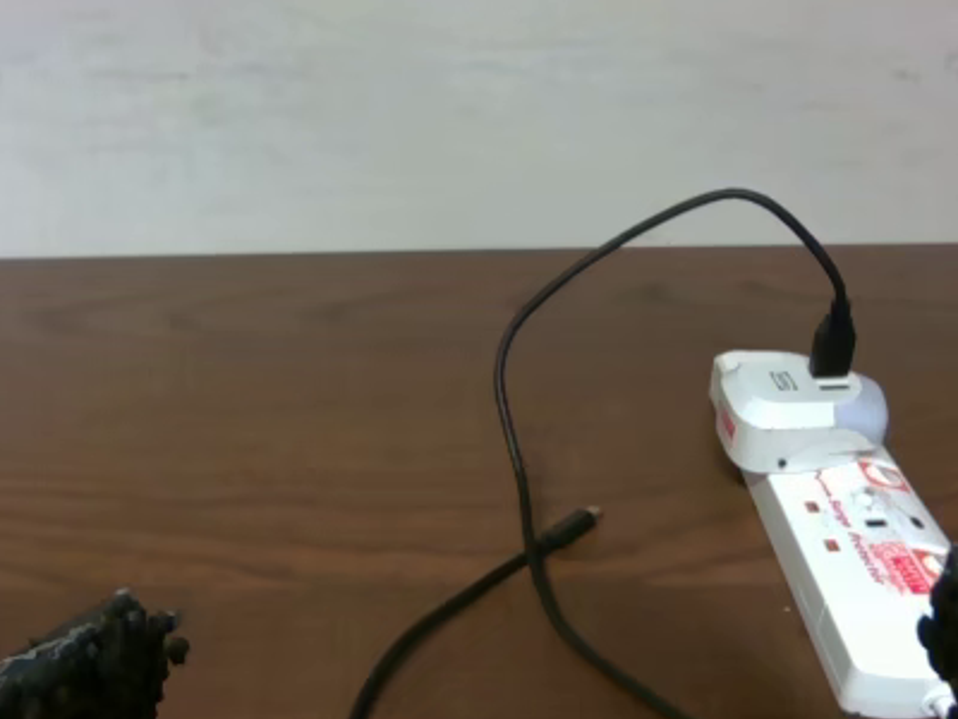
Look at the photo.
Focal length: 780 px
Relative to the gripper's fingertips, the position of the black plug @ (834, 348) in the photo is higher.
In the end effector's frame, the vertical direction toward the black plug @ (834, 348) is down.
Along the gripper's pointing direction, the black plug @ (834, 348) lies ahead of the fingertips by 24 centimetres.
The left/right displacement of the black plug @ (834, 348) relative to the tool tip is 14 centimetres to the right.
